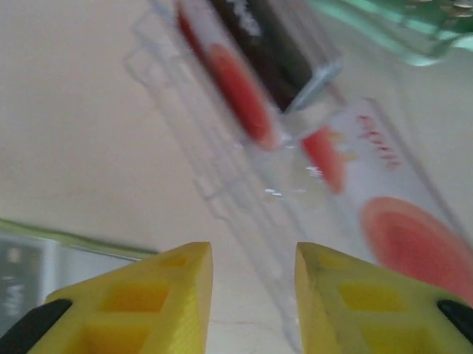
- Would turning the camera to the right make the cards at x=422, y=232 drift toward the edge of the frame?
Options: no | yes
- no
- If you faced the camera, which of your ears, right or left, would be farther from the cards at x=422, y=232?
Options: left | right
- right
